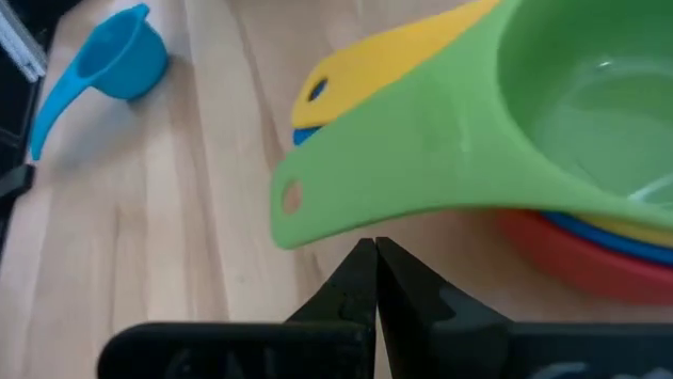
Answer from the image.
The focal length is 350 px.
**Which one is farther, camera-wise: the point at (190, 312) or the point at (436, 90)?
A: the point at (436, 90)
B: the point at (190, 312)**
B

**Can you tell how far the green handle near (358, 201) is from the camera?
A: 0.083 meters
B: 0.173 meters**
A

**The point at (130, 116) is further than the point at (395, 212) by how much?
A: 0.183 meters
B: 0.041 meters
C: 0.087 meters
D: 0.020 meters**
A

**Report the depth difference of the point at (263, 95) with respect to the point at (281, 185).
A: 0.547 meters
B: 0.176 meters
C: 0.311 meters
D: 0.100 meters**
D

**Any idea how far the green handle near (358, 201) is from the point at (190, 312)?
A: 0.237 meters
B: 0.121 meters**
B

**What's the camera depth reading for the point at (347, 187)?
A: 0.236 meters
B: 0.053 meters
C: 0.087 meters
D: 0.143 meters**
C

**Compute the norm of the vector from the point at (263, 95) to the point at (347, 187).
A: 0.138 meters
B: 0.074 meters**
A

